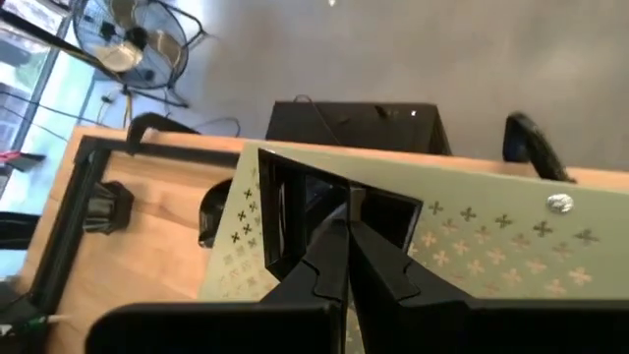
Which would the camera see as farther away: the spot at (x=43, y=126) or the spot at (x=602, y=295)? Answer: Looks like the spot at (x=43, y=126).
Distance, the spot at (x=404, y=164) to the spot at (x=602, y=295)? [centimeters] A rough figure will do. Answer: Somewhere around 10 cm.
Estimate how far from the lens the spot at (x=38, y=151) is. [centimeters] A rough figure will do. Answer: It's roughly 270 cm from the lens.
